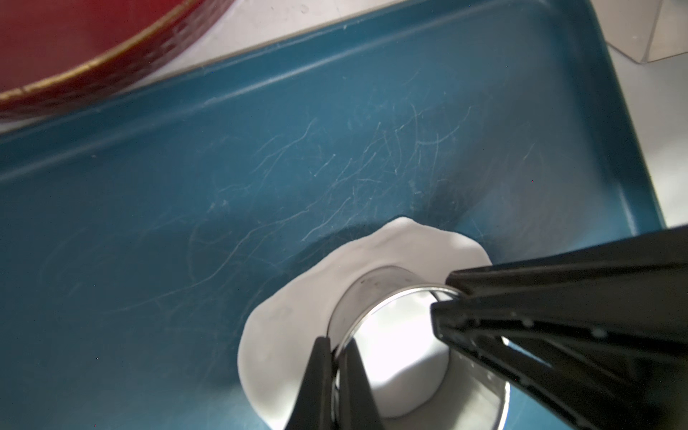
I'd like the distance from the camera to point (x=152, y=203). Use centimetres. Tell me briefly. The range from the camera to point (x=152, y=203) is 10.1 centimetres.
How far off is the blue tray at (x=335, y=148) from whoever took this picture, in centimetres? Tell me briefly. The distance between the lens and the blue tray at (x=335, y=148) is 11.6 centimetres.
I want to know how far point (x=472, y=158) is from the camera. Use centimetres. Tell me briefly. Measured from the camera, point (x=472, y=158) is 13.1 centimetres away.
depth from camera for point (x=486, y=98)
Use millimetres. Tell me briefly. The range from the camera to point (x=486, y=98) is 133 millimetres.
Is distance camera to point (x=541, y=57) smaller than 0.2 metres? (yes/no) yes
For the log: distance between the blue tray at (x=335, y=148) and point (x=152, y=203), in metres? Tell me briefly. The distance of the blue tray at (x=335, y=148) from point (x=152, y=203) is about 0.082 metres.
